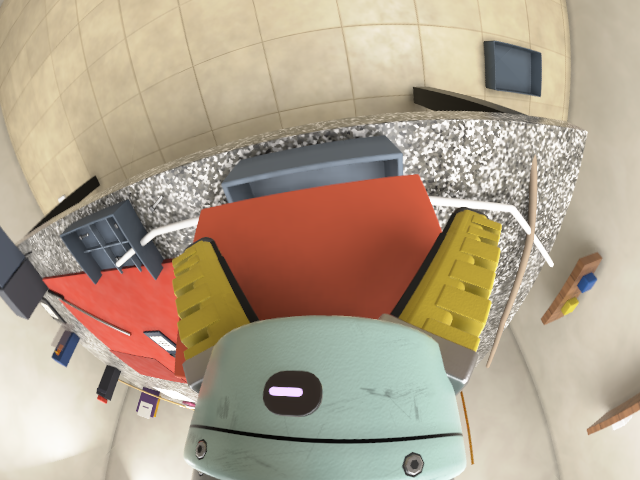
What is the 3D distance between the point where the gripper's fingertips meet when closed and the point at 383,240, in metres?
0.037

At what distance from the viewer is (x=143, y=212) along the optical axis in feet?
1.074

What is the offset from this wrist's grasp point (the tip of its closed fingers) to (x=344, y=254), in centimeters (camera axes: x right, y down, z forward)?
(0.8, 0.5, 2.0)

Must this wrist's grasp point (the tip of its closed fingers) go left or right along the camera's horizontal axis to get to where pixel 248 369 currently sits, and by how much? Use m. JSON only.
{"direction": "left", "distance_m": 0.019}

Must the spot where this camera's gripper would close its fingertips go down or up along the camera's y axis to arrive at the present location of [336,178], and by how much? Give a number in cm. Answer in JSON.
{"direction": "up", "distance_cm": 7.8}

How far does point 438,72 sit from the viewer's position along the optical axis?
0.753 metres

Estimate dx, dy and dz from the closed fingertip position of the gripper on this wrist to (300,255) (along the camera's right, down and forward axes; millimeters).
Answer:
(-17, 5, 25)

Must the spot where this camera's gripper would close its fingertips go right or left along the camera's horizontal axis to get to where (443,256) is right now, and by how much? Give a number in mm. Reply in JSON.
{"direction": "right", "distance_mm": 36}

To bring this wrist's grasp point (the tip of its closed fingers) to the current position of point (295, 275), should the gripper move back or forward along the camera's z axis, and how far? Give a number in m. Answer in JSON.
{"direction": "forward", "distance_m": 0.018}

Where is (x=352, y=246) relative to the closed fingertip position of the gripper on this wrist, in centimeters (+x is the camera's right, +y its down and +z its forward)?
(1.3, 0.0, 2.2)

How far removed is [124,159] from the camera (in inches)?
37.39

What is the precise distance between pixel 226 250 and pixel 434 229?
131 mm

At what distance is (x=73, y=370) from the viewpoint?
1127 mm

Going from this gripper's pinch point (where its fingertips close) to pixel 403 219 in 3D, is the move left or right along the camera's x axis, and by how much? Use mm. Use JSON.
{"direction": "right", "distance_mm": 45}

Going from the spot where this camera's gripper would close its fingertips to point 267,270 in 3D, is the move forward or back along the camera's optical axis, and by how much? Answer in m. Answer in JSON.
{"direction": "forward", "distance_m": 0.023}

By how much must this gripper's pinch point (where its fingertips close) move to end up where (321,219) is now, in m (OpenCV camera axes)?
(-0.005, -0.016, 0.036)

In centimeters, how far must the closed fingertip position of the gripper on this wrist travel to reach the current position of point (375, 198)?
5.7

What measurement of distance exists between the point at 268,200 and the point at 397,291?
106mm

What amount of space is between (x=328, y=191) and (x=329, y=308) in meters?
0.080

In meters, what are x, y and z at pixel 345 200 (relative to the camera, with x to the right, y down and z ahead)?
(0.017, -0.026, 0.159)
